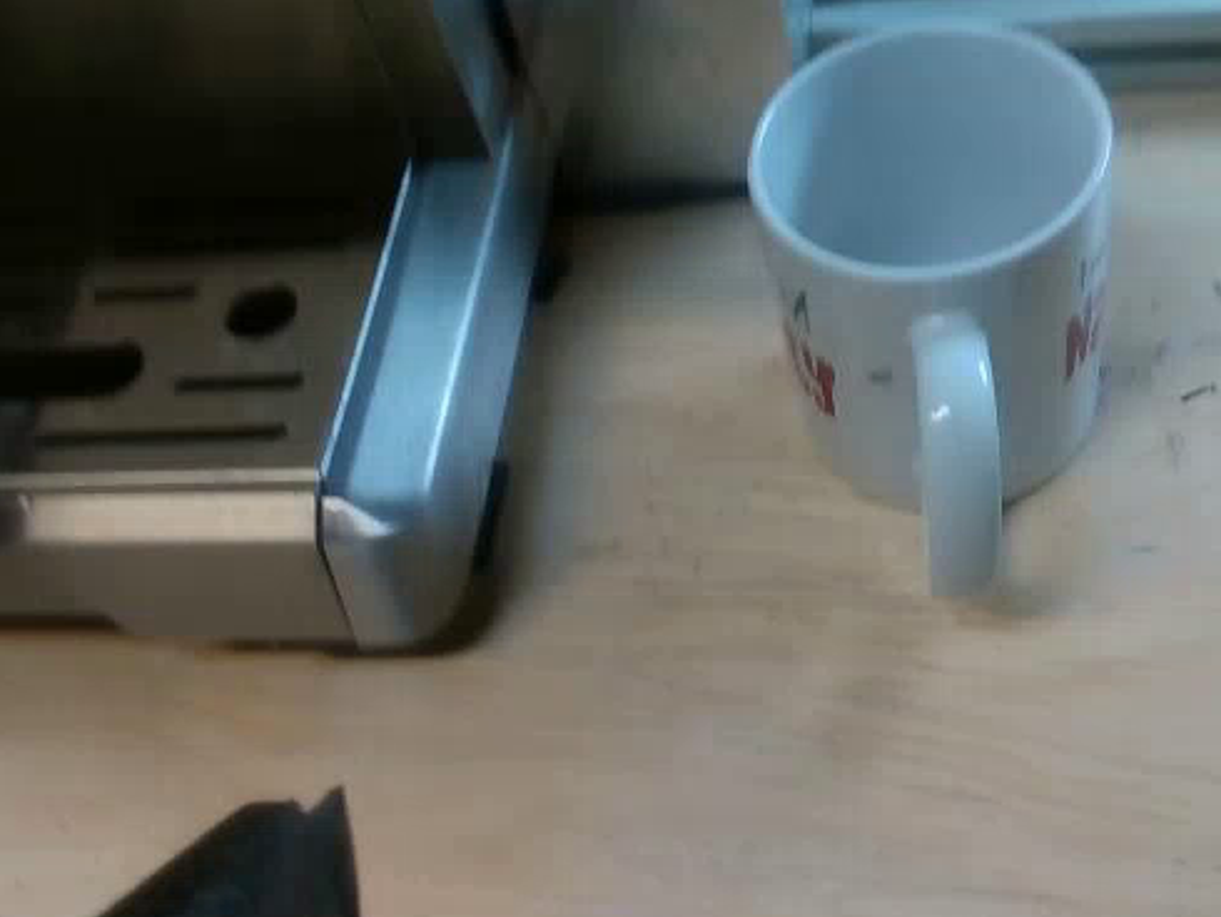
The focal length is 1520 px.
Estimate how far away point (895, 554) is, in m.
0.400
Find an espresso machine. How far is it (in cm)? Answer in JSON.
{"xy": [429, 392], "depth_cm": 38.3}
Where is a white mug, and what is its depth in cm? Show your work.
Location: (933, 193)
Edge pixels: (913, 508), (936, 27)
Apparent size = sqrt((936 - 913)^2 + (508 - 27)^2) = 482 px
Actual size: about 11.9 cm
Distance = focal length * actual size / apparent size = 1520 * 11.9 / 482 = 37.5 cm
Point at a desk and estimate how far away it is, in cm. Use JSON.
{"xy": [776, 766], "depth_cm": 37.2}
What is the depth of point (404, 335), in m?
0.393
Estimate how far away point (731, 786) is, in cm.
37.1
